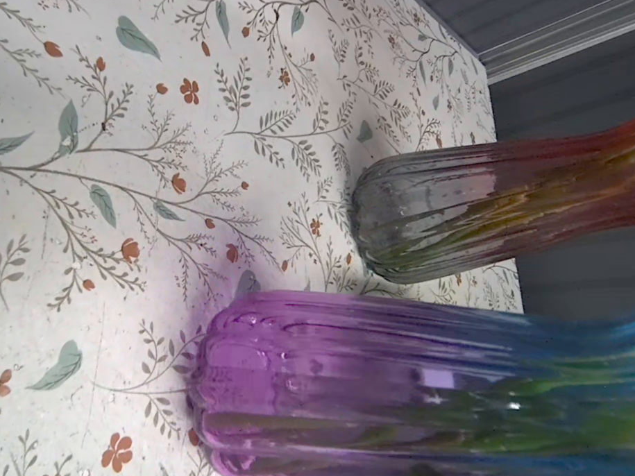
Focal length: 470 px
(1) How far does the camera sit from point x=5, y=69? Round it.
Solution: 0.19 m
(2) Let me know the depth of point x=433, y=439. Round it.
Solution: 0.22 m
(3) How much deeper does point x=581, y=23 sit in the image than point x=400, y=249? Round it.
Solution: 0.40 m
(4) If I'm looking through this camera, how far away is point x=372, y=125? Round it.
Solution: 0.48 m
(5) How far does point x=425, y=313 lie from the point of view of this shot? Round it.
Solution: 0.24 m
(6) From the camera, how far is point x=454, y=432? Round it.
Solution: 0.22 m
(7) Next, the distance between point x=425, y=313 and point x=581, y=23. Round it.
Solution: 0.72 m
